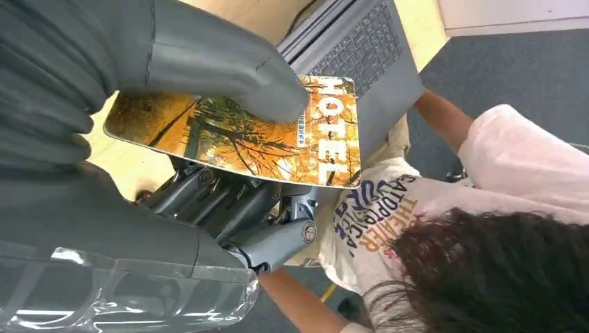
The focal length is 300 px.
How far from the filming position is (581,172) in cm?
39.2

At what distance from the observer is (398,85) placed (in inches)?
21.59

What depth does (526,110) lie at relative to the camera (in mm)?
2512

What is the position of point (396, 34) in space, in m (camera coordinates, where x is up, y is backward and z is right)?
(0.228, -0.502, 0.170)

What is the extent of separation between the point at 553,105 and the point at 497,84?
3.563 ft

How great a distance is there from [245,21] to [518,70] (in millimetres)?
2649

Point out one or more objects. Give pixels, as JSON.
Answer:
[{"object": "card", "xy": [291, 152]}]

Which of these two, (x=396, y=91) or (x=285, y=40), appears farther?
(x=396, y=91)

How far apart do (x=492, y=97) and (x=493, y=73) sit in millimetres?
174

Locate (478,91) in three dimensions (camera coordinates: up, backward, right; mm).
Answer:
(547, -2083, 1286)

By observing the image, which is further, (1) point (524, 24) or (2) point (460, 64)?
(2) point (460, 64)

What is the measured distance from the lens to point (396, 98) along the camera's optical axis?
0.557m

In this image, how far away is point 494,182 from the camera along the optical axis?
0.476 metres

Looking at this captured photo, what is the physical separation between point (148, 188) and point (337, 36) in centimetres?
34.2

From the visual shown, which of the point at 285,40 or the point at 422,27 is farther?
the point at 422,27

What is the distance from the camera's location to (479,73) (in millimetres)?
2029

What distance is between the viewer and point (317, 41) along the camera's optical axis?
1.407 feet

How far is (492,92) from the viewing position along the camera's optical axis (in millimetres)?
2171
